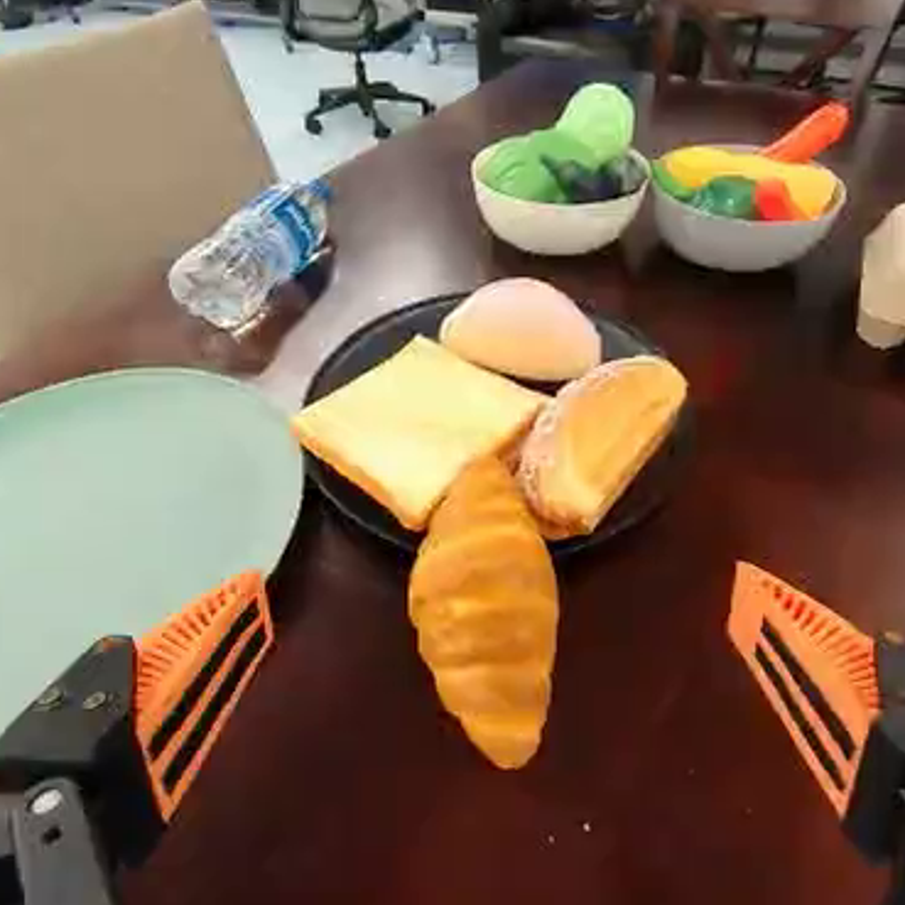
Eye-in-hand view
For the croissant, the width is 6 cm.
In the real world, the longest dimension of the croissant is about 13 cm.
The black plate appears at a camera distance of 34 cm.
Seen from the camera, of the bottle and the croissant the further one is the bottle.
